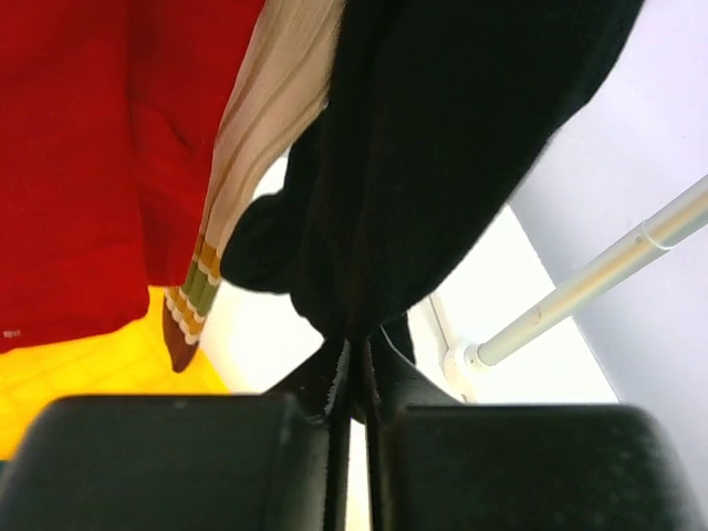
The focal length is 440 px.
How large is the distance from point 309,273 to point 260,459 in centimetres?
11.2

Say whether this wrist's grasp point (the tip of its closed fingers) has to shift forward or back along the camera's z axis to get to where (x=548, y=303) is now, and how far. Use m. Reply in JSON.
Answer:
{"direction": "forward", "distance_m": 0.196}

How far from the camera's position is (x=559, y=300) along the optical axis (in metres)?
0.334

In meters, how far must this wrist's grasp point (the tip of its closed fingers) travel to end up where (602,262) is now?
0.225

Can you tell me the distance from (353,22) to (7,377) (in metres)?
0.385

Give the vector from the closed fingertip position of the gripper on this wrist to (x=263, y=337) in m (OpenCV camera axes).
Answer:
(-0.092, 0.050, 0.272)

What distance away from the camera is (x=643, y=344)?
1.802 feet

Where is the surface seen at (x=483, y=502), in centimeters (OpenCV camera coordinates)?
(0.9, 1.6, 3.0)

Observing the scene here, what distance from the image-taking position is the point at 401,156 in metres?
0.107

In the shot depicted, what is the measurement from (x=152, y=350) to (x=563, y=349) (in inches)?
18.37

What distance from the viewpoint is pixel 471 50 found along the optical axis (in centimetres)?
9.6

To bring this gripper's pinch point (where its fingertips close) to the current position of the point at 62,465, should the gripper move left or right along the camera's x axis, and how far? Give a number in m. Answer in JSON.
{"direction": "left", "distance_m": 0.020}

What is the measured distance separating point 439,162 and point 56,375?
0.374 meters

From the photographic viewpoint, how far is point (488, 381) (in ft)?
1.441

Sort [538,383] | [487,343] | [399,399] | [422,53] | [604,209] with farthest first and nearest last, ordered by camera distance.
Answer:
[604,209], [538,383], [487,343], [422,53], [399,399]

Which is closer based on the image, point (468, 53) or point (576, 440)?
point (576, 440)

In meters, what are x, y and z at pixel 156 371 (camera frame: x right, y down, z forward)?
(-0.175, 0.089, 0.370)

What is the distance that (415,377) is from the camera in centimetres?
9.0

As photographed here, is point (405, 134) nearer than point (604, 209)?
Yes

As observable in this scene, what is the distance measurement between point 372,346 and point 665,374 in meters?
0.571

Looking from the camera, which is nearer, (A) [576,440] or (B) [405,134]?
(A) [576,440]

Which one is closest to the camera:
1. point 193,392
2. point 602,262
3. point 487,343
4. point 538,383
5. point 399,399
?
point 399,399

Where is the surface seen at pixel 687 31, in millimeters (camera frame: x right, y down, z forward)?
(367, -264, 480)

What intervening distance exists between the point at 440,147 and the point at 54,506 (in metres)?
0.096

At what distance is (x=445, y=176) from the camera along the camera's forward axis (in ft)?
0.348

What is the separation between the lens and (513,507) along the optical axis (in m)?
0.029

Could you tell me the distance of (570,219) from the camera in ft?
2.074
